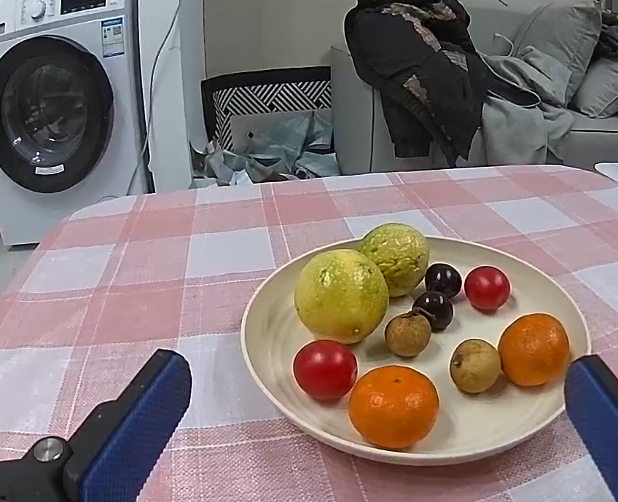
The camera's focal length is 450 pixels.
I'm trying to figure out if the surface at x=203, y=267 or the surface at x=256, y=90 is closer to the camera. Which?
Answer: surface at x=203, y=267
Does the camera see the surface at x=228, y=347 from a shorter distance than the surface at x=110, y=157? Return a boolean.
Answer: true
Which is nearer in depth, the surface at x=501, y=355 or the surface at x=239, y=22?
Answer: surface at x=501, y=355
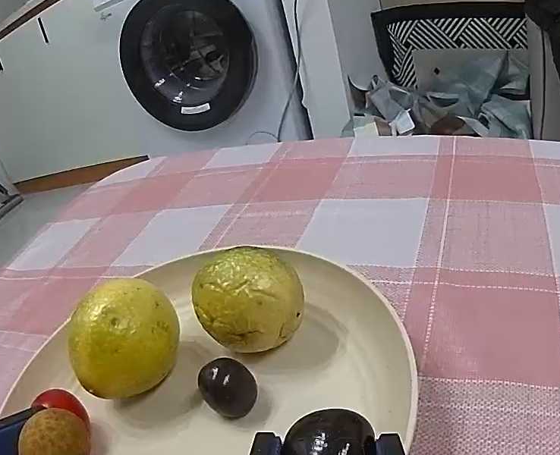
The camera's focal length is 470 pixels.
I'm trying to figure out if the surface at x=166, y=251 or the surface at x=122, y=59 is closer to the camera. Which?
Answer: surface at x=166, y=251
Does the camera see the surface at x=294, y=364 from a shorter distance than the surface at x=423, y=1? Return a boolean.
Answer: true
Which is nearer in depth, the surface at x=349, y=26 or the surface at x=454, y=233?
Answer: surface at x=454, y=233
